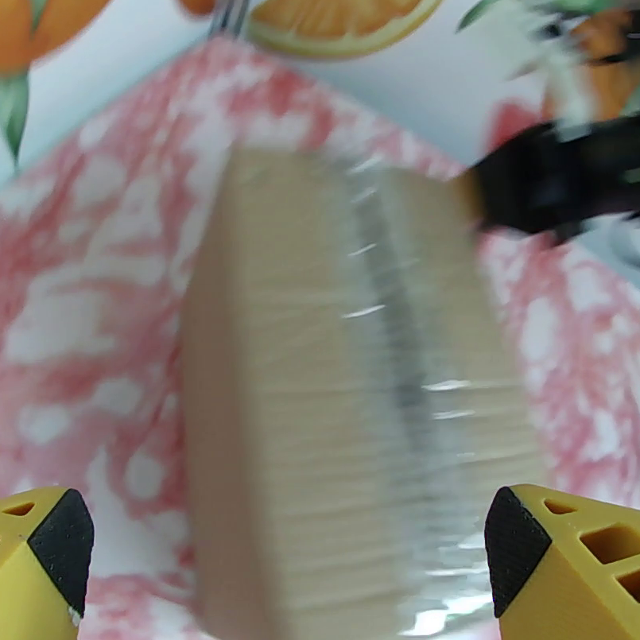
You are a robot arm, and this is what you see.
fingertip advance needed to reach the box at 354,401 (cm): 8.8
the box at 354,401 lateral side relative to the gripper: right
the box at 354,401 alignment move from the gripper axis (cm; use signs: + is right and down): (3.5, 5.6)
